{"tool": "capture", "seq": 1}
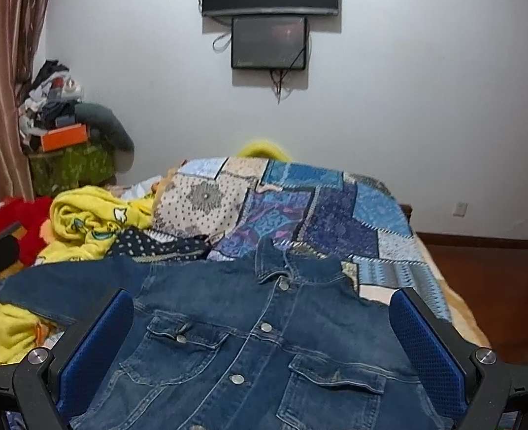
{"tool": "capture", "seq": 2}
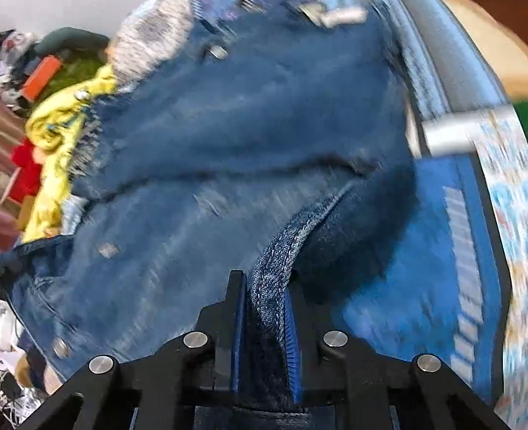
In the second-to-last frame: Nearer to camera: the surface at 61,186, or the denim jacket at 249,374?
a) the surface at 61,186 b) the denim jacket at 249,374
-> b
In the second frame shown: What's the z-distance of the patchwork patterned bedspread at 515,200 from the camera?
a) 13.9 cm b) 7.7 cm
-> a
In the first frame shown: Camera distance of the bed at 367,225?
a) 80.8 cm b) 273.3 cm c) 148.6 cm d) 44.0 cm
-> a
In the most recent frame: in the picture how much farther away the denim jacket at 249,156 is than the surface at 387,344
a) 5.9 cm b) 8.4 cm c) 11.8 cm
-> c
